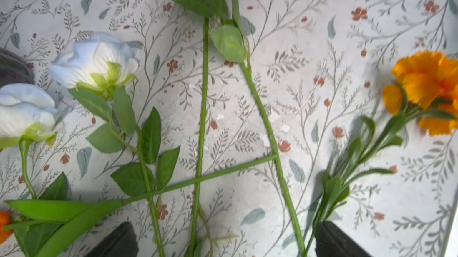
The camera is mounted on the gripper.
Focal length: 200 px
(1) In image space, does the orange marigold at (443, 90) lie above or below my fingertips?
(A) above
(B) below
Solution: A
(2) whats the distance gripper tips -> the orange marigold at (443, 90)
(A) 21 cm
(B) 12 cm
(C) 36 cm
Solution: A
